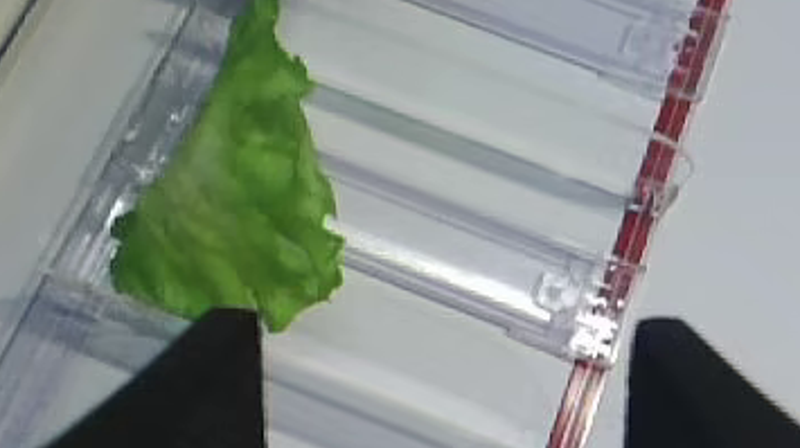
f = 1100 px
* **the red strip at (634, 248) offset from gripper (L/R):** 6.4 cm to the right
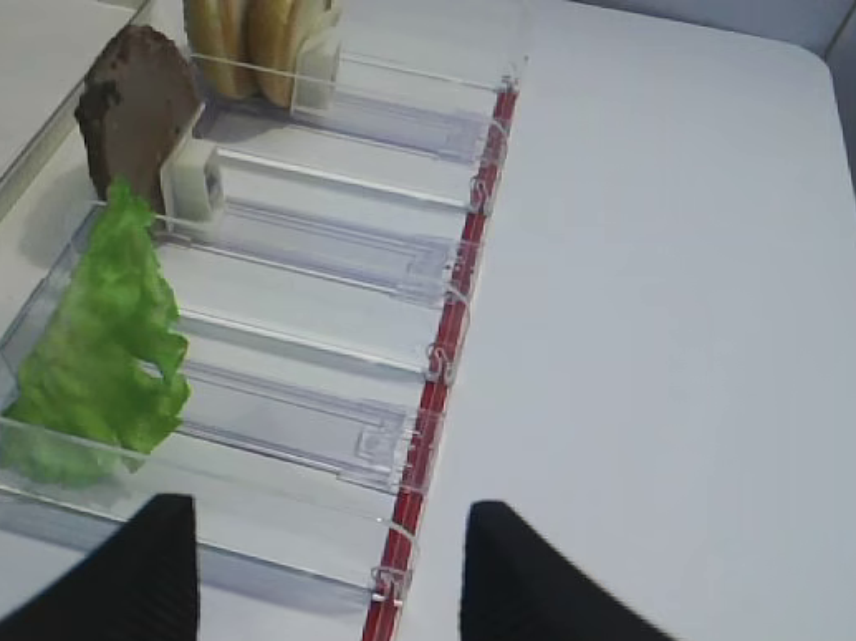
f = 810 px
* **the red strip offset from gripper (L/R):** 5.0 cm to the right
